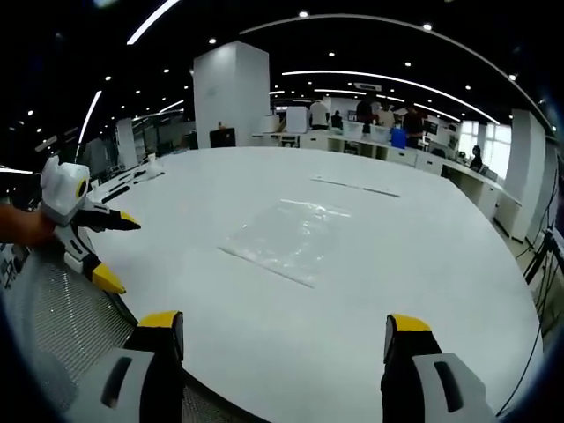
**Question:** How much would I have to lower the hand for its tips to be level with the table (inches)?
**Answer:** about 2.9 inches

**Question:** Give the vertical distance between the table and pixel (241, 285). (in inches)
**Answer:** about 0.0 inches

